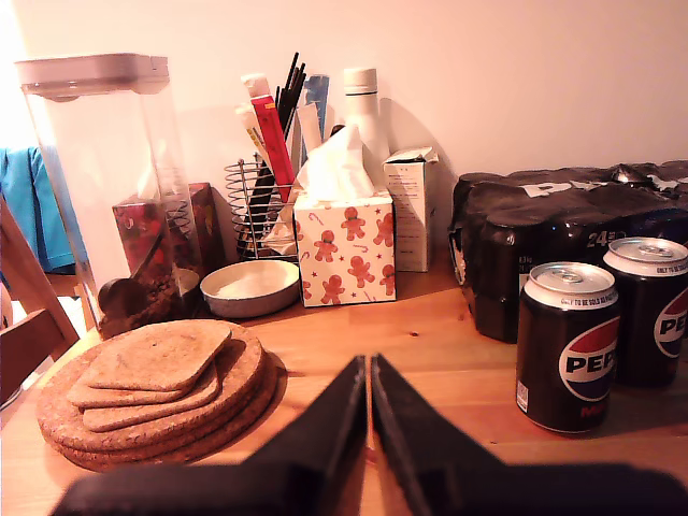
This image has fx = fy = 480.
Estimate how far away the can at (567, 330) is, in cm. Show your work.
Real size ≈ 12.9 cm
Edge pixels: (561, 431), (572, 263)
Size in the image = √((572 − 561)² + (431 − 263)²) = 168 px
Depth = focal length × real size ÷ size in the image = 480 × 12.9 ÷ 168 = 36.9 cm
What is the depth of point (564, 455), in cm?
35.5
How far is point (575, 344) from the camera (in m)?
0.34
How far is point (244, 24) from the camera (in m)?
0.68
